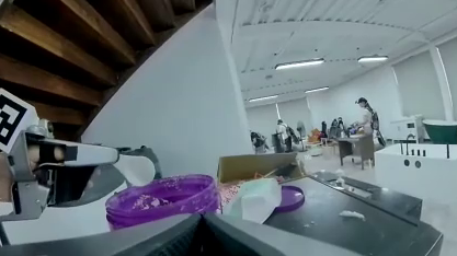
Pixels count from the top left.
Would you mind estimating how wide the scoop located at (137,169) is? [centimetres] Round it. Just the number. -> 6
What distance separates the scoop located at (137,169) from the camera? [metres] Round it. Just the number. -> 0.25
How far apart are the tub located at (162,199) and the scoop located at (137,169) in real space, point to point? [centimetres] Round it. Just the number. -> 8
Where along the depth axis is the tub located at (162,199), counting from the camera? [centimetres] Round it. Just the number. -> 29
